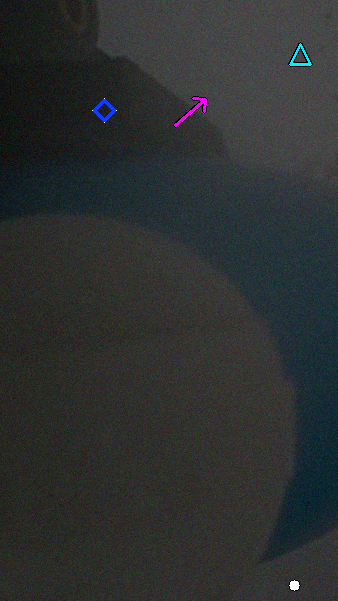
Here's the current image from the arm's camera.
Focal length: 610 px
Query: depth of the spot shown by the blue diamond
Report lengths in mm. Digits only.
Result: 74
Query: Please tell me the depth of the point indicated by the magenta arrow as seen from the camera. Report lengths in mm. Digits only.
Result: 299
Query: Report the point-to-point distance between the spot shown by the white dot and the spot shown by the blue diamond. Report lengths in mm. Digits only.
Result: 290
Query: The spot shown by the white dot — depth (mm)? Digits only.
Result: 301
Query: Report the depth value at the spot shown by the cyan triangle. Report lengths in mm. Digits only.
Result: 298
